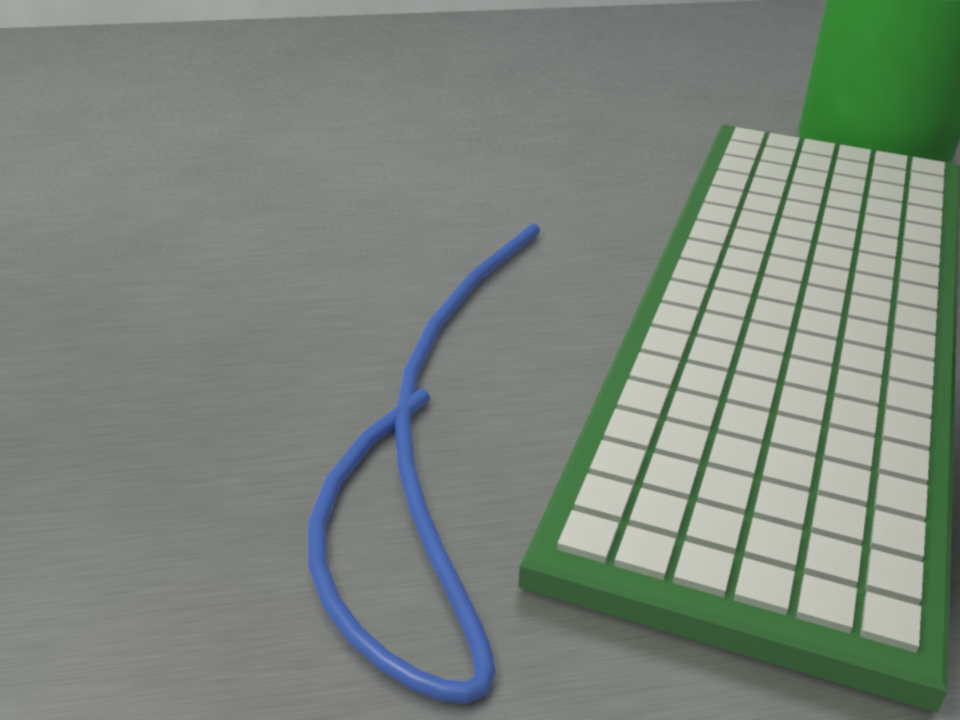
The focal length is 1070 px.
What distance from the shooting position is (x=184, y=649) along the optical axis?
1.076ft

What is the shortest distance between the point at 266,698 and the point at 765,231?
12.57 inches

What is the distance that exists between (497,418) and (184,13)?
48.2 cm

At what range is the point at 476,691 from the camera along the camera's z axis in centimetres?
31.2

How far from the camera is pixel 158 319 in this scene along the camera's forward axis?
1.532 ft

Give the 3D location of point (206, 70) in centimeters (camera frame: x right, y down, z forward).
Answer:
(-17.6, -18.7, 68.9)

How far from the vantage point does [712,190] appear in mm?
538

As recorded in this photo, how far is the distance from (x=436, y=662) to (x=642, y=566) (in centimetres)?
7.1

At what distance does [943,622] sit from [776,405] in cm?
10.7

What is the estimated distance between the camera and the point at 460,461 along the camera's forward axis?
398 mm

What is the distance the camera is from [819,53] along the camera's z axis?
597 millimetres

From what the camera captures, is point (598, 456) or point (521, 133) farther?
point (521, 133)

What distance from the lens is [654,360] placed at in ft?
1.387

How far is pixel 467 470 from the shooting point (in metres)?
0.395

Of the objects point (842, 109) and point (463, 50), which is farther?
point (463, 50)

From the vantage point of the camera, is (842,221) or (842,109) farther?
(842,109)

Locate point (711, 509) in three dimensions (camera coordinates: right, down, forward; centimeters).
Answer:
(7.7, 5.0, 35.7)
